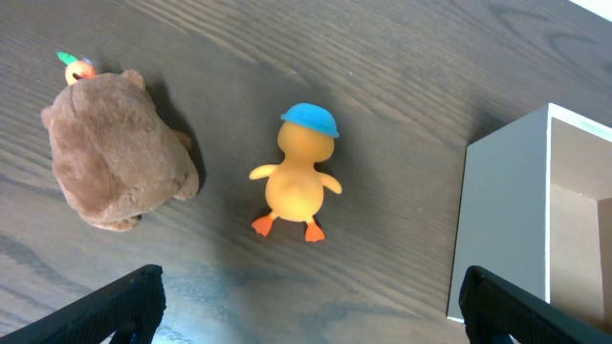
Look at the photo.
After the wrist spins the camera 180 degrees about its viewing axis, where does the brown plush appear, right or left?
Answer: right
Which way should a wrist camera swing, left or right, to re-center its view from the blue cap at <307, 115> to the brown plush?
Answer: left
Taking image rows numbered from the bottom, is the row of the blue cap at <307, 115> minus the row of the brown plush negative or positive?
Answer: positive
